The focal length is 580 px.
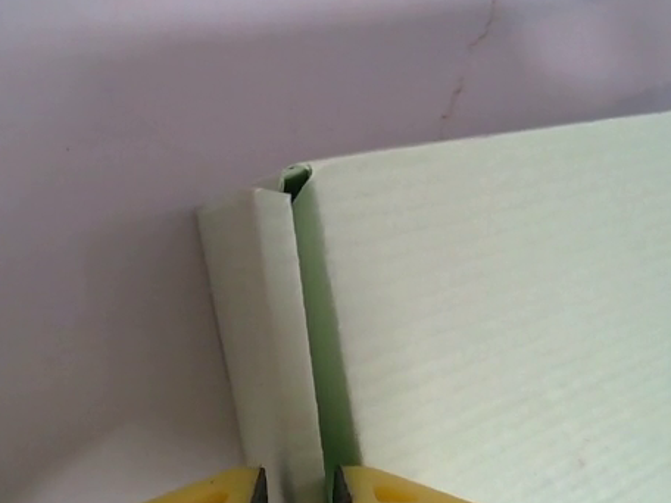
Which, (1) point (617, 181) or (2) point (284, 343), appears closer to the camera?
(2) point (284, 343)

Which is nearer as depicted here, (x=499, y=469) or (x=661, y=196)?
(x=499, y=469)

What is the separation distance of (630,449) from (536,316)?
4.1 centimetres

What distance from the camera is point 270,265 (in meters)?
0.084

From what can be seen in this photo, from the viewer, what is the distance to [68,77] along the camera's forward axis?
101mm

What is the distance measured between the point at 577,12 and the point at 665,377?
157 mm

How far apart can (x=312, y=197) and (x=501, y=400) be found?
0.051m

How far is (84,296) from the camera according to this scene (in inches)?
3.94

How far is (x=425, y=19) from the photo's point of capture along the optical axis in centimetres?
17.0

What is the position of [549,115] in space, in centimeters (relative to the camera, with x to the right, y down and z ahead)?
(7.6, -4.8, 21.3)

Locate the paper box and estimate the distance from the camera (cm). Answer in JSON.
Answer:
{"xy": [527, 369], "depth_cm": 10.9}

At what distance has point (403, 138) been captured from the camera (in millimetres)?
160

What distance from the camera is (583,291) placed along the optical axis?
117 millimetres

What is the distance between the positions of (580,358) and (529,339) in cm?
1.5

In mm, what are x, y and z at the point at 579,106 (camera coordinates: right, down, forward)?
(92, -54, 228)

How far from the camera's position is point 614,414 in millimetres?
122

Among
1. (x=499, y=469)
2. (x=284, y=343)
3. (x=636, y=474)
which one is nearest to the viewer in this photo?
(x=284, y=343)

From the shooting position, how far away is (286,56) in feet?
0.442
